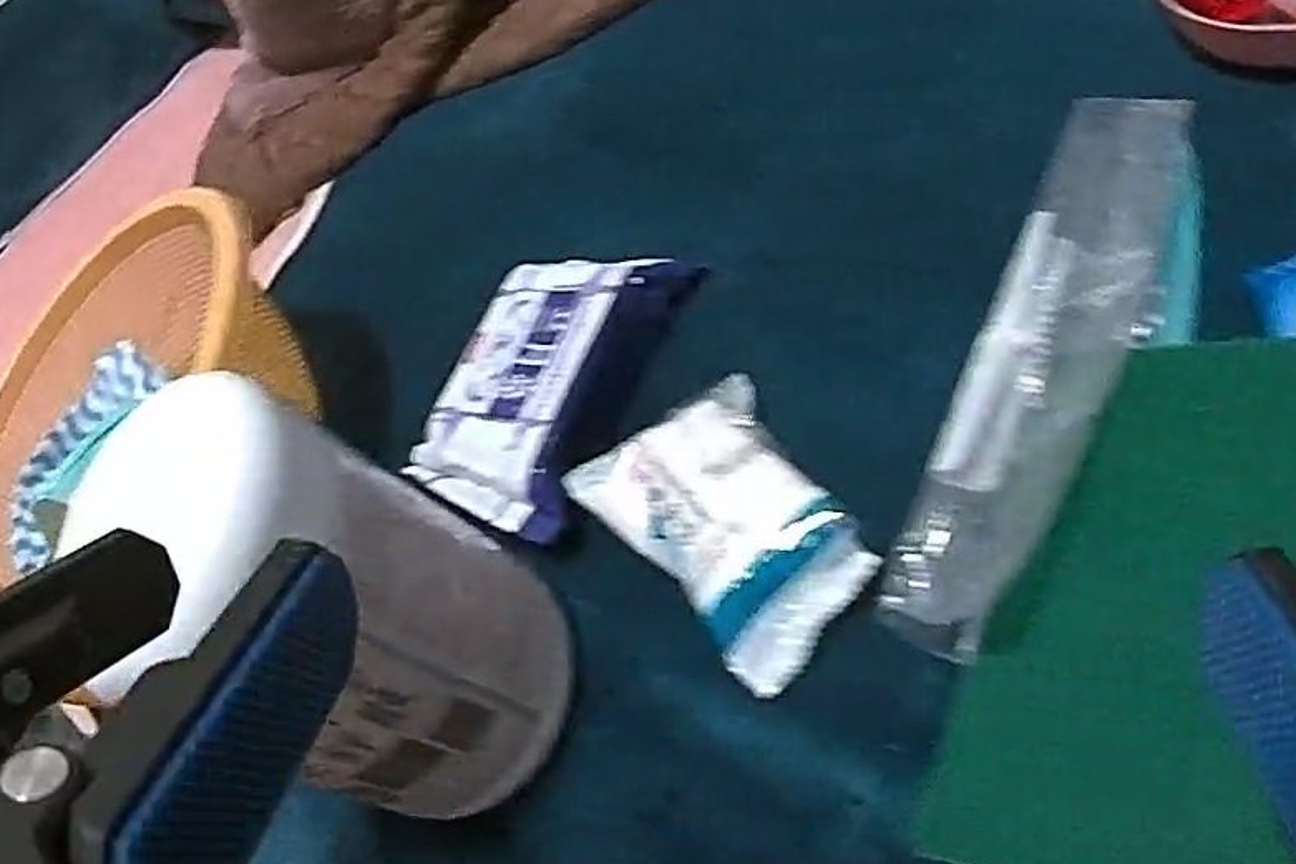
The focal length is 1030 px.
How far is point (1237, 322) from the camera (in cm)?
28.9
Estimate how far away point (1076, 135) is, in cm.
33.7
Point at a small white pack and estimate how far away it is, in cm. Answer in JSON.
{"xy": [730, 521], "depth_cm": 28.8}
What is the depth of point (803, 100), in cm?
45.8
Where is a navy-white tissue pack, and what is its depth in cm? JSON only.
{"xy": [548, 388], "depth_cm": 36.8}
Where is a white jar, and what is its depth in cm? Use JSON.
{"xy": [455, 624], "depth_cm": 26.6}
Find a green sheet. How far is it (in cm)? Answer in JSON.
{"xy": [1162, 637], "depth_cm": 22.2}
